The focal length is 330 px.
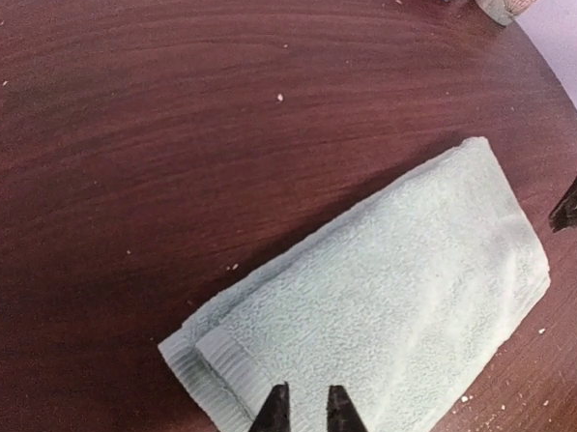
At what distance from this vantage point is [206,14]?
0.217 m

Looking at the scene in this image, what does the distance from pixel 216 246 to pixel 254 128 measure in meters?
0.076

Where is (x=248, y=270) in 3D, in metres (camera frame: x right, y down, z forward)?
(-0.020, 0.027, 0.162)

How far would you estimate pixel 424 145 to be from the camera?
22.4cm

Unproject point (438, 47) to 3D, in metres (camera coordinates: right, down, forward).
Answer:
(0.152, -0.176, 0.282)

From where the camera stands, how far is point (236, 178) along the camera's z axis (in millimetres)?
177

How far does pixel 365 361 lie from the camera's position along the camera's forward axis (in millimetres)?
138

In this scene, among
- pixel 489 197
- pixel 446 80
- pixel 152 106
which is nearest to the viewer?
pixel 152 106

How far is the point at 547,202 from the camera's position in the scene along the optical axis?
25.1 centimetres

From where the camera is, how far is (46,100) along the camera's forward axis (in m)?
0.163

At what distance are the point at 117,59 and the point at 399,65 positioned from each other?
0.223 metres

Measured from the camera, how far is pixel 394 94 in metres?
0.234

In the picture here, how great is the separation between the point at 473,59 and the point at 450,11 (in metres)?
0.097

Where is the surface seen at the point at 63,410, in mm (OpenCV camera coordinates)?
(-113, 93, 114)

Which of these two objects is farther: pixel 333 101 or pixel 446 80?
pixel 446 80

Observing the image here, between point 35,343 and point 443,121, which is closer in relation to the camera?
point 35,343

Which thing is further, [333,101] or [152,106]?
[333,101]

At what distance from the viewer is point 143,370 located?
0.435ft

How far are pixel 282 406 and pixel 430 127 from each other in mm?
227

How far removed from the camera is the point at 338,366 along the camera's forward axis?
5.29 inches

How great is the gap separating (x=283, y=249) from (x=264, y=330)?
5.0 centimetres

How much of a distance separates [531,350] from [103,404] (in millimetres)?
289

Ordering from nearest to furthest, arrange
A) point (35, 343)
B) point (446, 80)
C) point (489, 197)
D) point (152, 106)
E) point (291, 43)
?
1. point (35, 343)
2. point (152, 106)
3. point (489, 197)
4. point (291, 43)
5. point (446, 80)
